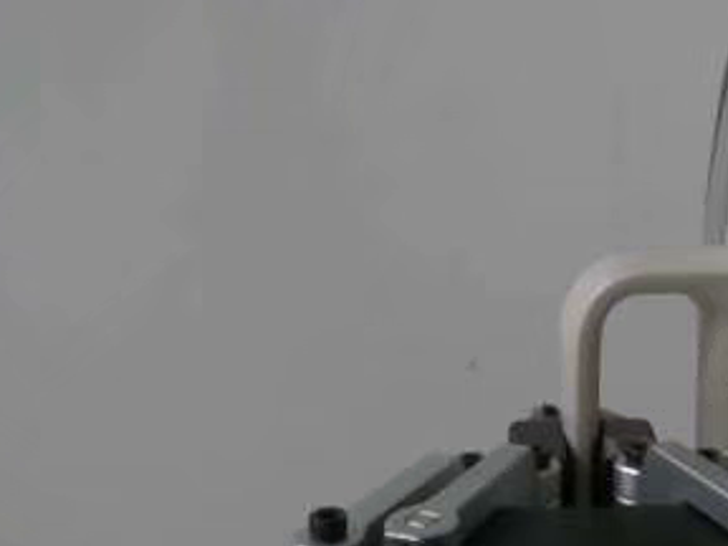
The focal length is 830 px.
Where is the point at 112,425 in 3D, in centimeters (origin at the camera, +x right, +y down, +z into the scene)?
(-14.9, 9.3, 55.3)

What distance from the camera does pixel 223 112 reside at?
1.690 feet

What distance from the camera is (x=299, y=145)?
511 mm

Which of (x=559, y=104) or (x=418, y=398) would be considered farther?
(x=418, y=398)

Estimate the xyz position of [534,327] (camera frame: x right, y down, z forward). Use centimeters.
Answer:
(10.5, 3.4, 50.3)

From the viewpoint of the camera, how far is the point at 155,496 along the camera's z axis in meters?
0.56

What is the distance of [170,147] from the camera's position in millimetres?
523

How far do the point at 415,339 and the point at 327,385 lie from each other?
6.1 cm

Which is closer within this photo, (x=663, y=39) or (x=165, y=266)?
(x=663, y=39)

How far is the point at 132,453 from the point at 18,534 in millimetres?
88

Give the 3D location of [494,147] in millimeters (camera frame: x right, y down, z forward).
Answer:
(78, -75, 493)

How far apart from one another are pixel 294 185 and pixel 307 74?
0.07m

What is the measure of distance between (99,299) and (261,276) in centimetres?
9.8

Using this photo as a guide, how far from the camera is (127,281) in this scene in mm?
539

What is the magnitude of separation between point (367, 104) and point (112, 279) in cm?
18.7

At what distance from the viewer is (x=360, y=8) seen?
0.49 meters

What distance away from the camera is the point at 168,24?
0.51 m

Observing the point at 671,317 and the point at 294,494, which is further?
the point at 294,494

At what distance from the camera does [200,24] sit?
0.51 metres

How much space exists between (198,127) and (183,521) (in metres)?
0.24

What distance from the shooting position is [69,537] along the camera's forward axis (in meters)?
0.57
